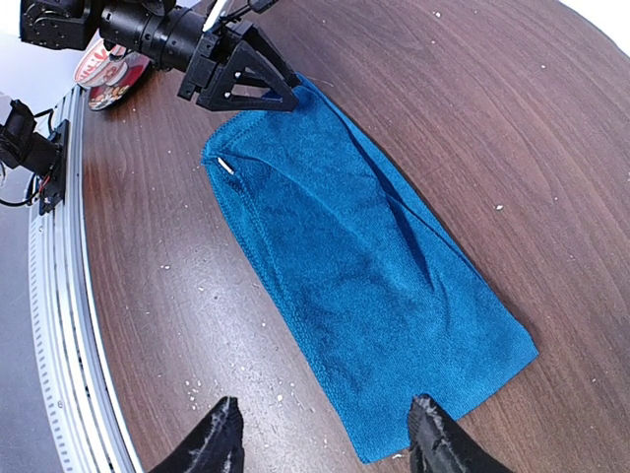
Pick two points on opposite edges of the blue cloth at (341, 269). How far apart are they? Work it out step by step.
Physical span ≈ 14.0 cm
Edge pixels: (278, 306), (434, 218)
Apparent span = √((434 − 278)² + (306 − 218)²) = 179 px
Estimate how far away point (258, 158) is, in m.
0.295
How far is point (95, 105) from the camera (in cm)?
44.1
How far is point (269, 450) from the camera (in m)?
0.229
